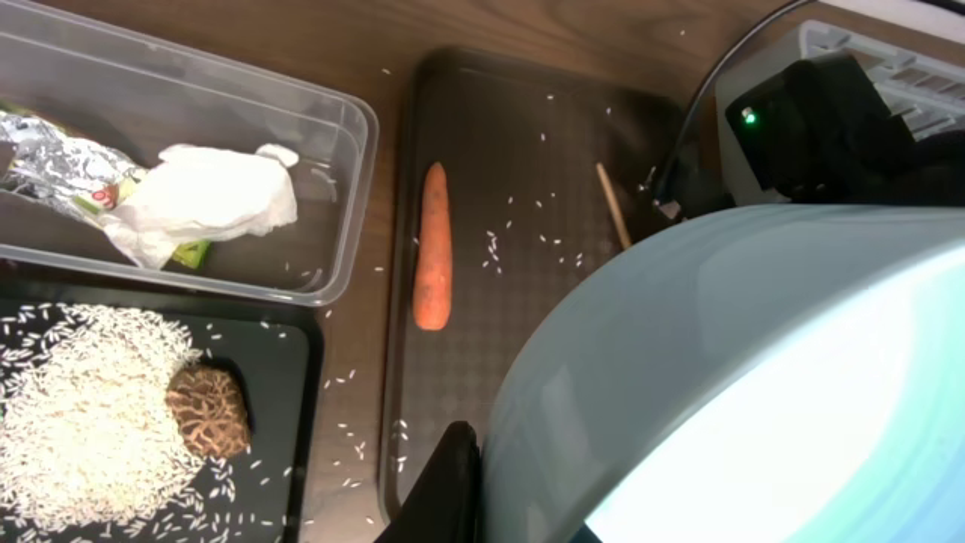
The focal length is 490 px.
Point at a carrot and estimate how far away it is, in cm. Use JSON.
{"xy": [433, 267], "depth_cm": 37.1}
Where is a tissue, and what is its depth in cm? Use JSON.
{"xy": [211, 196], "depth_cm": 32.8}
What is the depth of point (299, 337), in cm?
35.4
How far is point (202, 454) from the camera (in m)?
0.307
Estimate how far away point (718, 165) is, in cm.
51.8
